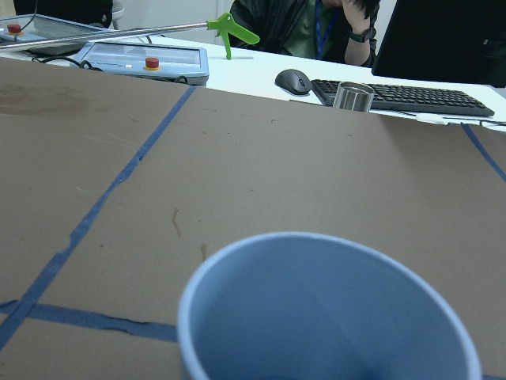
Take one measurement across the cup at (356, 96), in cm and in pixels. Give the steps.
Physical span ≈ 5.5 cm
Opposite edges: (336, 93), (372, 99)
Span in the image = √((372 - 336)² + (99 - 93)²) = 36 px
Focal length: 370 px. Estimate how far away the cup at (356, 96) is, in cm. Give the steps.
Distance from the camera = focal length × physical span / span in the image = 370 × 5.5 / 36 = 56.5 cm
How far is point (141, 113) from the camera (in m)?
0.444
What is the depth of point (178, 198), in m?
0.313
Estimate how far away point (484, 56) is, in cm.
60.3
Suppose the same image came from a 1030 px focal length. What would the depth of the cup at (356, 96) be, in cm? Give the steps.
Distance from the camera = focal length × physical span / span in the image = 1030 × 5.5 / 36 = 157.4 cm
